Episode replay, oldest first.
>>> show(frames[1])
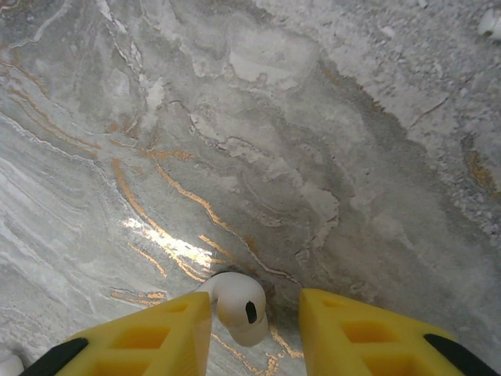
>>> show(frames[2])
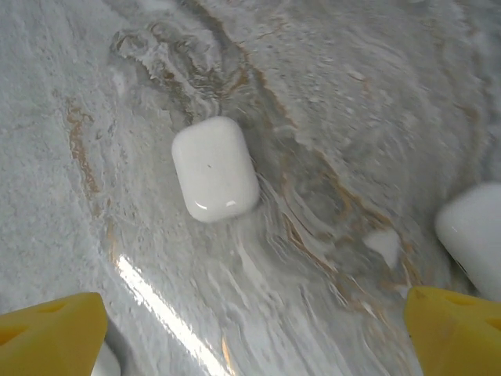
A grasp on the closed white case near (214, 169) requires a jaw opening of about 4.4 cm.
